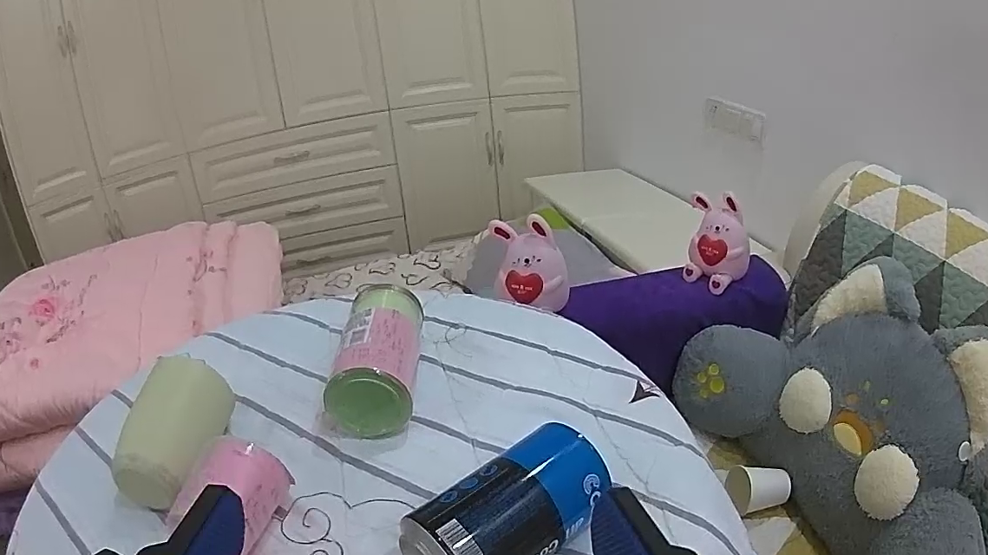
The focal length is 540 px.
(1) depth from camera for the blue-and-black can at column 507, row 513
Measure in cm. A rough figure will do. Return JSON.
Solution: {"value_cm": 26}
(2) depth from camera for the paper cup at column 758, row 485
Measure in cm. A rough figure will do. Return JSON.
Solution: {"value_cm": 62}
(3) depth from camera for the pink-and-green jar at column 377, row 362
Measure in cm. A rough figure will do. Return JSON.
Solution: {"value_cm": 38}
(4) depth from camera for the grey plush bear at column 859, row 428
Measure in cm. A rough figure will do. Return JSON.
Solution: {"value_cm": 52}
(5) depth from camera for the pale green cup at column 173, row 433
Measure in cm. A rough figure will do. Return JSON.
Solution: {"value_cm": 36}
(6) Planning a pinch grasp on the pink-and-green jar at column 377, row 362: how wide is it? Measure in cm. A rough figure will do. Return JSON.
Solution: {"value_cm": 6}
